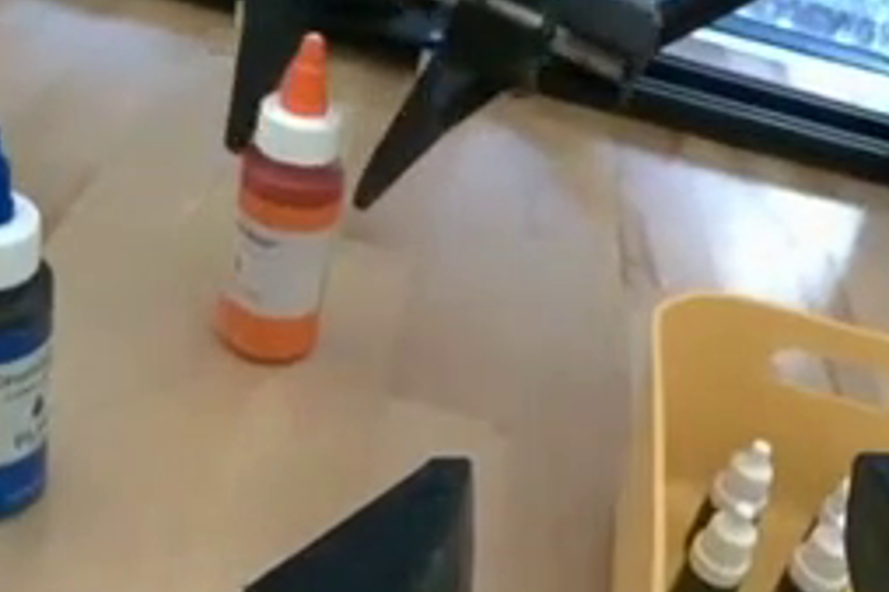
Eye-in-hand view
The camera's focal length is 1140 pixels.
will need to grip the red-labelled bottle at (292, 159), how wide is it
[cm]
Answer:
It measures about 3.3cm.
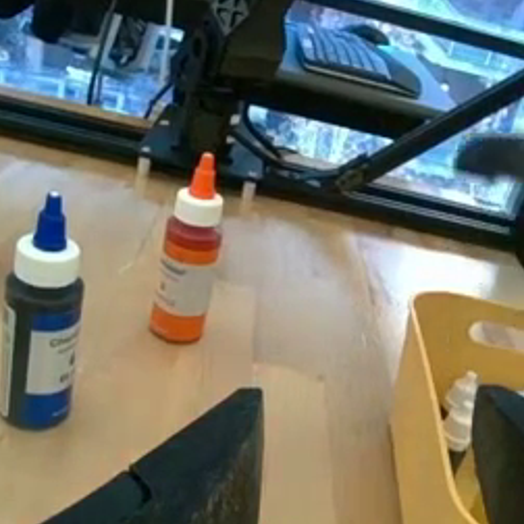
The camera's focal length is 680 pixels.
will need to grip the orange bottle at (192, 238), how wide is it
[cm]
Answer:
It measures about 3.1cm.
